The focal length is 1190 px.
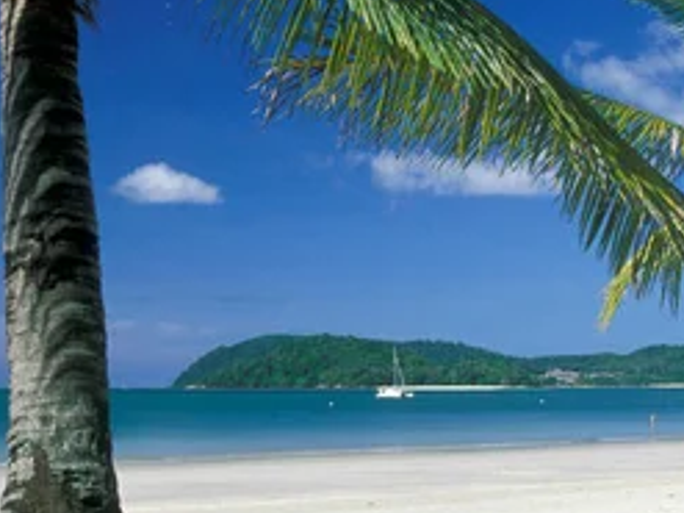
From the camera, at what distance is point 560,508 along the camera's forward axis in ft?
58.3

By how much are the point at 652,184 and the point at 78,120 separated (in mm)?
2351

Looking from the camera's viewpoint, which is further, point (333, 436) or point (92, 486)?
point (333, 436)

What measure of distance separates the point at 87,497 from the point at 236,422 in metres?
64.6

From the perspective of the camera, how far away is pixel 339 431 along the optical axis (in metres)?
57.1

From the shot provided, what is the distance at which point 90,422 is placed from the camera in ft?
12.4

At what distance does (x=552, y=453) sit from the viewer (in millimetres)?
35480

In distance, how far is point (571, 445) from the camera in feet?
133

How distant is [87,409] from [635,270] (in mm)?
4497

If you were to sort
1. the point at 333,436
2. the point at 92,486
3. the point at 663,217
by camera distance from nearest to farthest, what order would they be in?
the point at 92,486 < the point at 663,217 < the point at 333,436

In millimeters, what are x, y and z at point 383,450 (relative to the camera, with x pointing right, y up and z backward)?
(1365, -6368, -39414)

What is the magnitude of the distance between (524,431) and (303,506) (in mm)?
36010

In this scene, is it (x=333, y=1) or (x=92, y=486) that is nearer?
(x=92, y=486)

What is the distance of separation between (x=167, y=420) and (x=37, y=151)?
68.3 metres

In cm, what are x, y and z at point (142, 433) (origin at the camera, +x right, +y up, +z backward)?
(-888, -788, -5332)

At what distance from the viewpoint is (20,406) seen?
380cm

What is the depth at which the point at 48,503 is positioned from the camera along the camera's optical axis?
3701 millimetres

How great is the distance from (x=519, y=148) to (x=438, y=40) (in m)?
0.95

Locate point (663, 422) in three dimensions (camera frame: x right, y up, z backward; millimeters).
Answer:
(16603, -8576, -61963)

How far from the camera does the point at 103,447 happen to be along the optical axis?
12.5ft

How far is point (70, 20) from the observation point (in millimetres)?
4081

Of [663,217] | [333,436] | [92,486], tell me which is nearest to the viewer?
[92,486]
